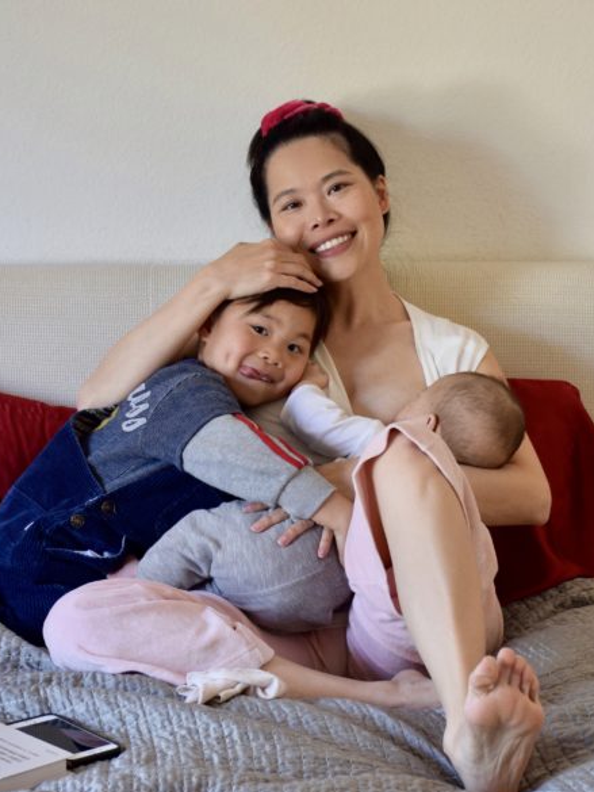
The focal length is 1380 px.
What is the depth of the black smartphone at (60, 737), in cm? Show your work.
Opposite edges: (8, 724), (123, 750)
Real size across the line of sight: about 13.0 cm
Size in the image = sqrt((123 - 8)^2 + (750 - 724)^2) = 118 px
Depth = focal length * real size / size in the image = 1380 * 13.0 / 118 = 152.0 cm
